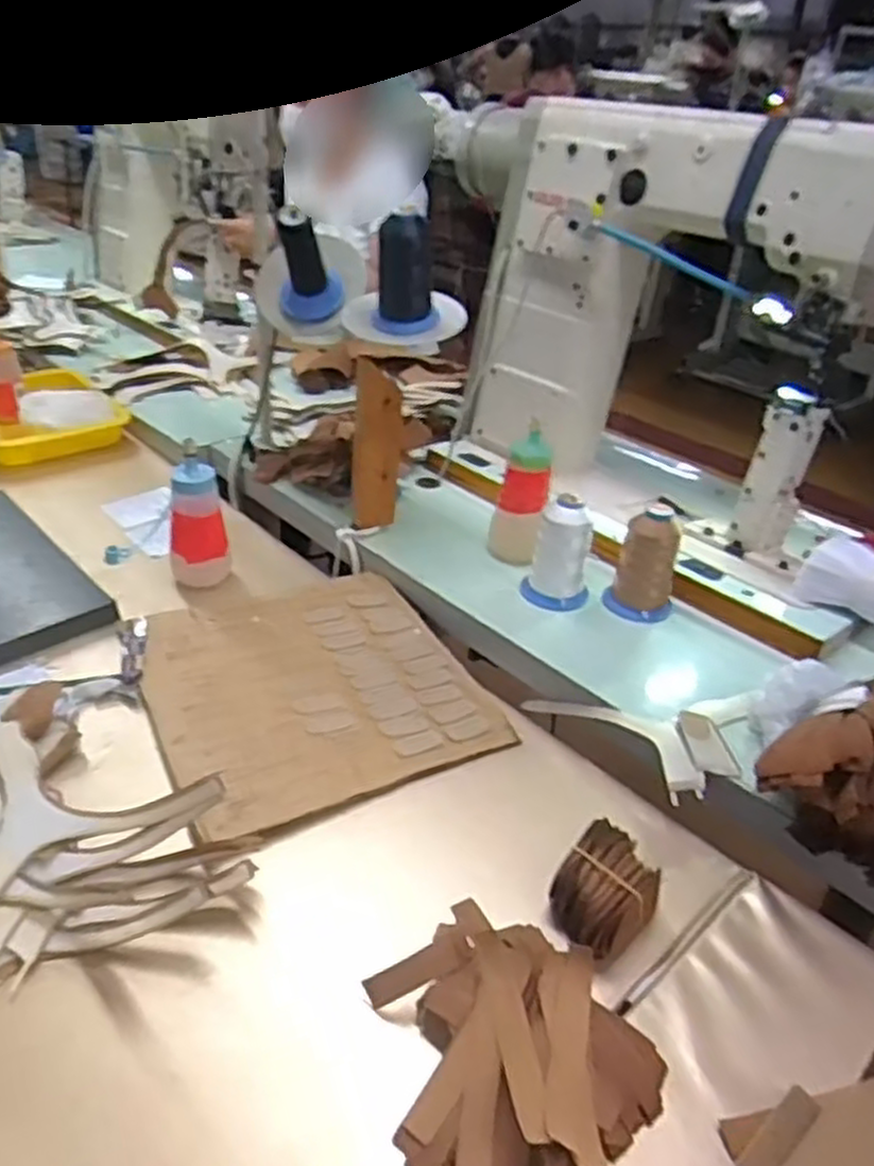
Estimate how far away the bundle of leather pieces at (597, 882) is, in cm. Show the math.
Endpoints: (635, 843), (564, 936)
Actual size ≈ 8.1 cm
Apparent size = √((635 - 564)² + (936 - 843)²) = 117 px
Focal length ≈ 830 px
Distance from the camera = focal length × actual size / apparent size = 830 × 8.1 / 117 = 57.5 cm
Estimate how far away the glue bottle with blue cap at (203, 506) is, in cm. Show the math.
Endpoints: (187, 441), (208, 589)
Actual size ≈ 15.5 cm
Apparent size = √((208 - 187)² + (589 - 441)²) = 149 px
Distance from the camera = focal length × actual size / apparent size = 830 × 15.5 / 149 = 86.3 cm
